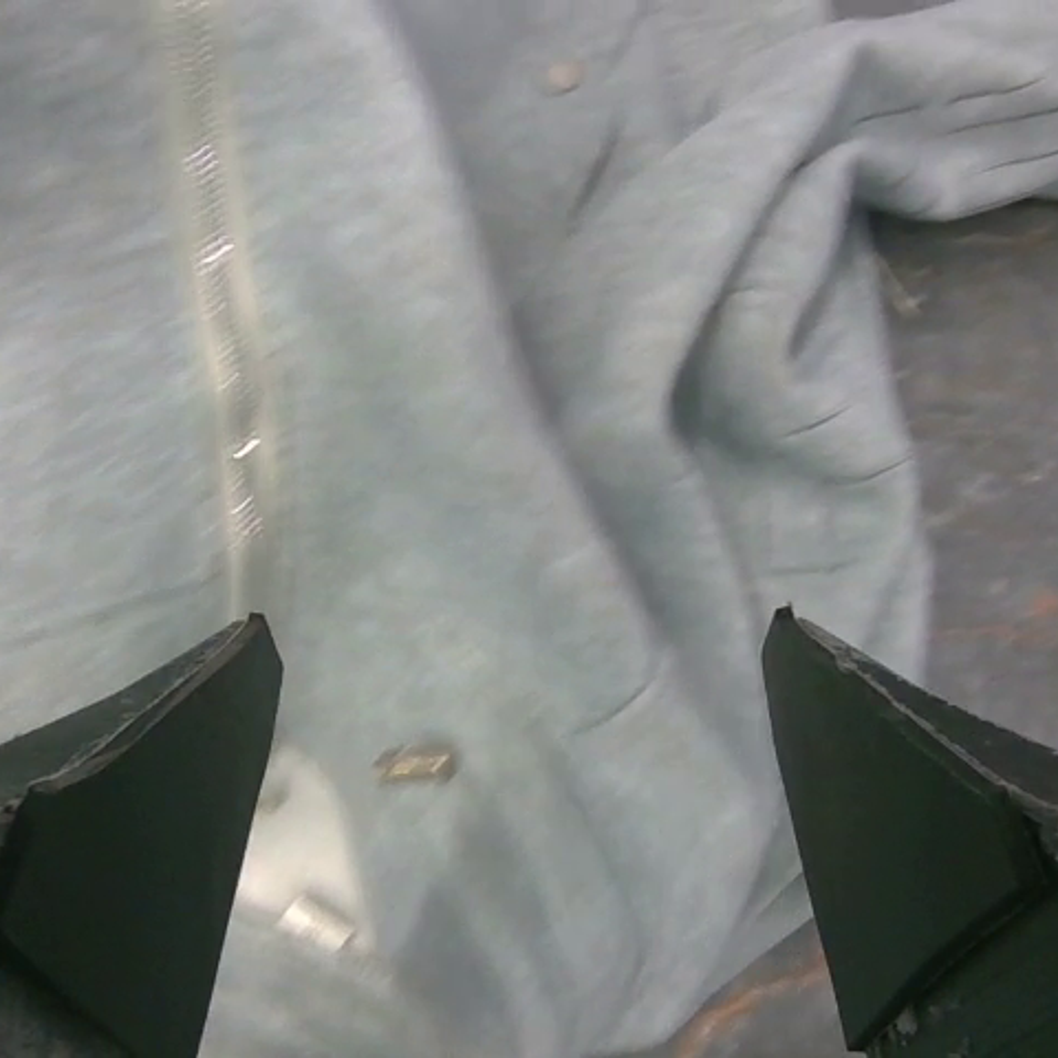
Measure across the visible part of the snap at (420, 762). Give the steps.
Real size ≈ 2.4 cm
Opposite edges: (373, 766), (457, 760)
Apparent size = √((457 - 373)² + (766 - 760)²) = 84 px
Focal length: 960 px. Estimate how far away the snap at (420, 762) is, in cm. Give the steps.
Depth = focal length · real size / apparent size = 960 · 2.4 / 84 = 27.4 cm
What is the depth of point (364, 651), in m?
0.28
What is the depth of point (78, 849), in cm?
8.4
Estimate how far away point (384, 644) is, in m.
0.28
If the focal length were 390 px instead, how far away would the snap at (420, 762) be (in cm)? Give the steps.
Depth = focal length · real size / apparent size = 390 · 2.4 / 84 = 11.1 cm
